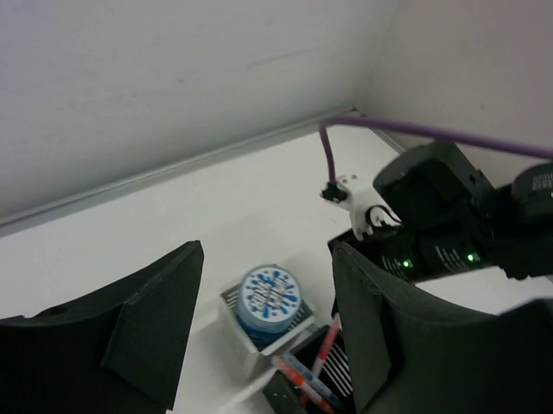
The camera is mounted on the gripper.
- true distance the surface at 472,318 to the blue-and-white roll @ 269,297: 0.280 meters
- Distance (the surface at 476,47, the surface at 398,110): 0.216 meters
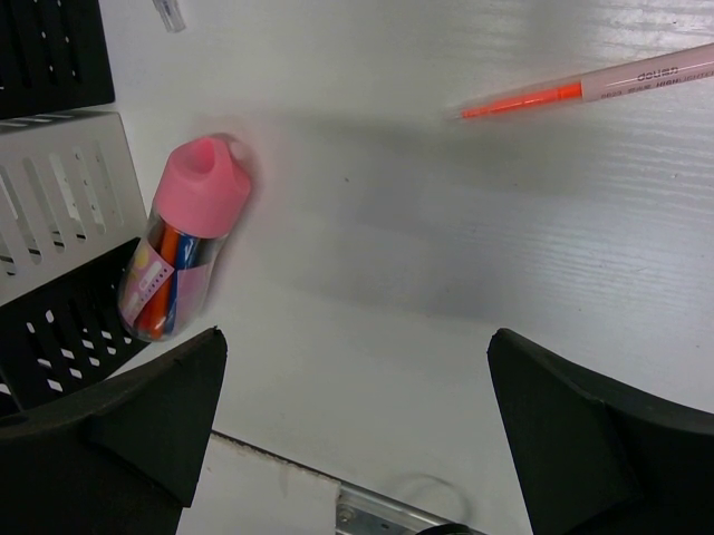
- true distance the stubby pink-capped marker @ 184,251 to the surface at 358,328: 0.106 meters
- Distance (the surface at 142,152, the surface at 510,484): 0.304 meters
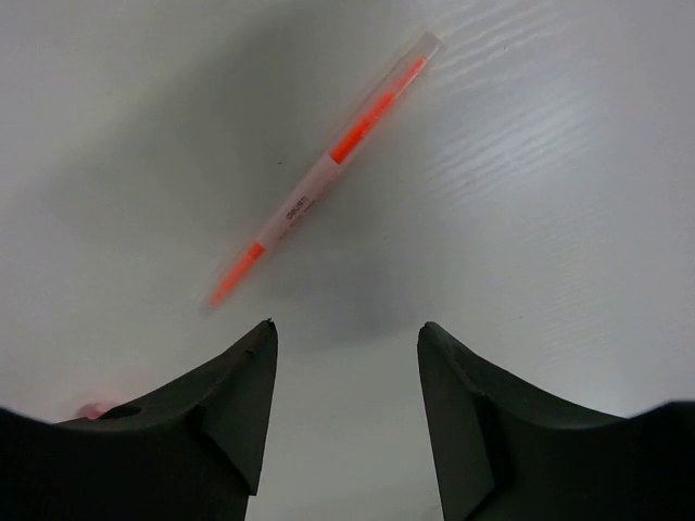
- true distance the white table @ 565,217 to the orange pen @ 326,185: 0.099 meters
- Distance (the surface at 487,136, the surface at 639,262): 0.097 meters
